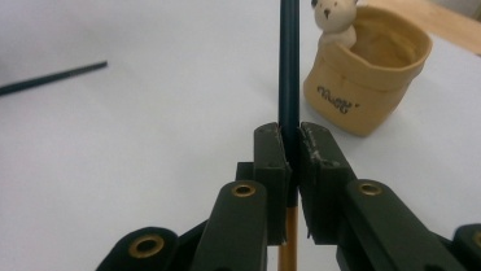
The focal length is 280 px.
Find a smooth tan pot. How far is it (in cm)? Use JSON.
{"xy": [359, 77], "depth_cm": 19.6}
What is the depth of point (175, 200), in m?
0.217
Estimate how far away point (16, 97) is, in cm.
27.5
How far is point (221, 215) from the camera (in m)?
0.065
